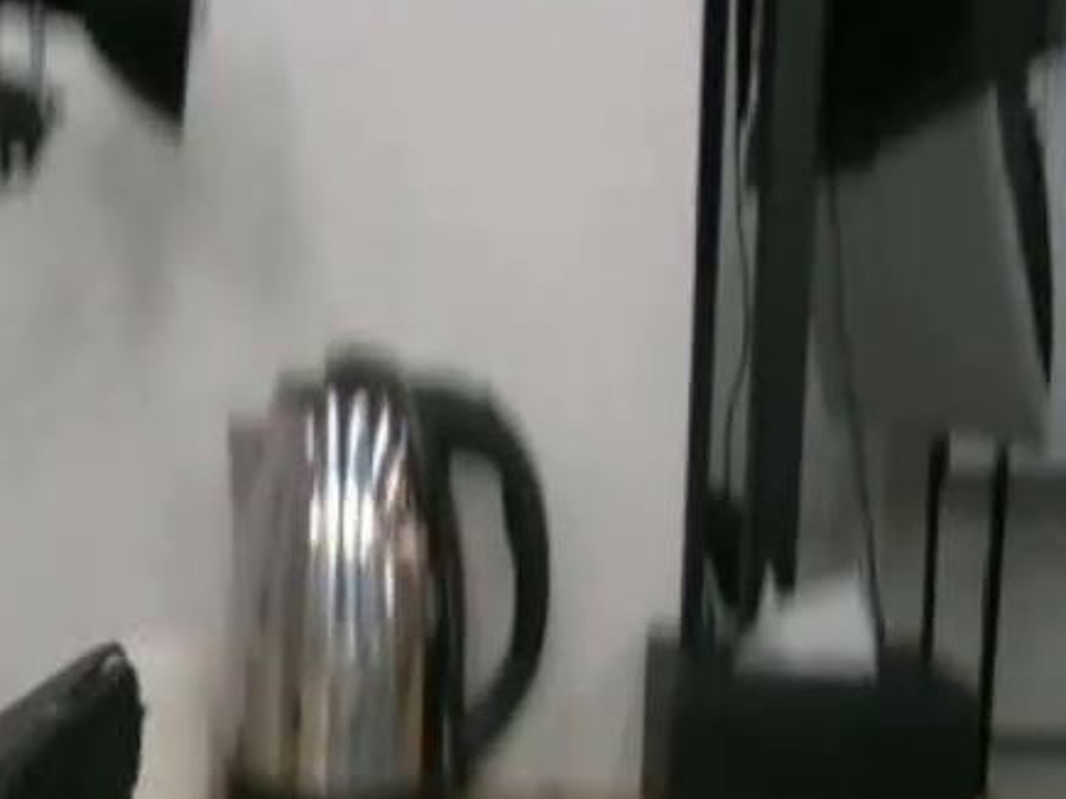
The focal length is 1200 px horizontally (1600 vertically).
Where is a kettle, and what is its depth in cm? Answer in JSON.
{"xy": [359, 736], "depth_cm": 71.7}
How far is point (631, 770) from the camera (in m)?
0.875
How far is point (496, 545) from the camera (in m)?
0.836
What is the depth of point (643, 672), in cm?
86.8
